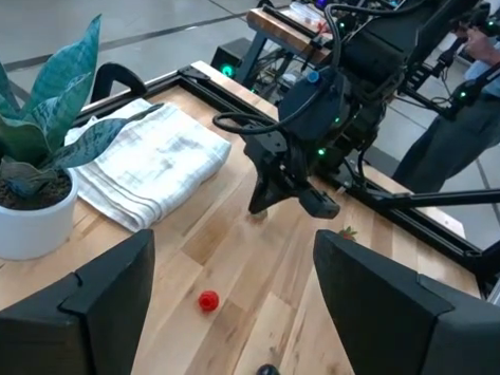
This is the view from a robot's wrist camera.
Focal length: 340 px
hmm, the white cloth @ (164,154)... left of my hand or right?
left
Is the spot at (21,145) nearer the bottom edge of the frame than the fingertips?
no
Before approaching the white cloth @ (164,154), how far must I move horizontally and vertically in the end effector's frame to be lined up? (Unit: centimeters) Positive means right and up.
[-8.4, -7.8]
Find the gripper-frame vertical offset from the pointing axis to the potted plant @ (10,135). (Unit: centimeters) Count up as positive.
1.0
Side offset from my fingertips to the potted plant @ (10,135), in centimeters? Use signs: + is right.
-14.7
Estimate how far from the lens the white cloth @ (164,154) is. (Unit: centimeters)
53.2
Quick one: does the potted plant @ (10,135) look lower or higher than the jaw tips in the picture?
higher
